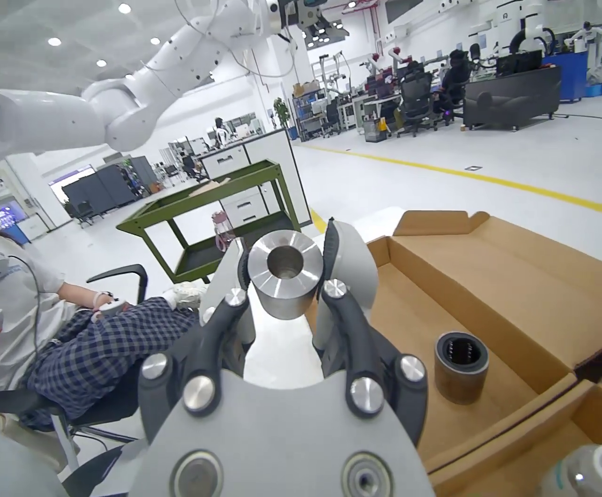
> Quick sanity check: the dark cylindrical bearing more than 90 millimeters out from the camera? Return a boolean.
true
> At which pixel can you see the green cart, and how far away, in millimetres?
219,191, 958 millimeters
